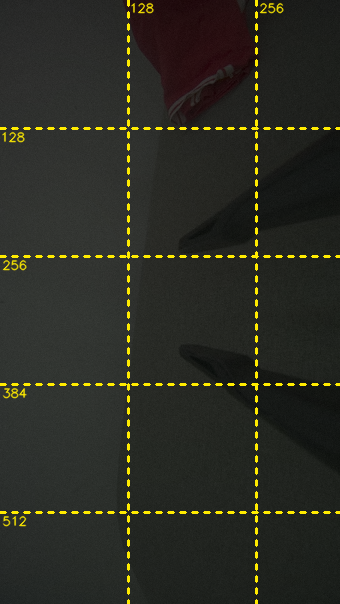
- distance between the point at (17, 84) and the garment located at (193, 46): 20.6 inches
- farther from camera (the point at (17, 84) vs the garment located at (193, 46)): the point at (17, 84)
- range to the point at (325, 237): 6.8 inches
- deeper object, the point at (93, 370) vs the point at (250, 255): the point at (93, 370)
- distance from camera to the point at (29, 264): 20.6 inches
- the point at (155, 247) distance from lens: 16.3 inches
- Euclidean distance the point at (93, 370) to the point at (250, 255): 18.8 inches
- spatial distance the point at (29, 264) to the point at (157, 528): 21.0 inches
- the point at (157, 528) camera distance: 10.7 inches
